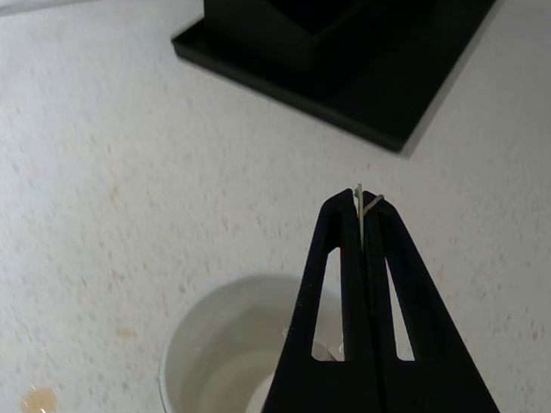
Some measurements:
<question>What is the depth value of the cup @ [216, 378] (cm)? Number only.</question>
<answer>20.5</answer>
<question>Is pixel [221, 239] nearer to the point the photo was taken from than pixel [197, 372]? Answer yes or no.</question>
<answer>No.</answer>
<question>Guess how far pixel [323, 180] is from the lens. Measure in cm. Number only.</question>
<answer>39.7</answer>
<question>Which has the larger depth value, pixel [1, 313] or pixel [140, 167]?</question>
<answer>pixel [140, 167]</answer>
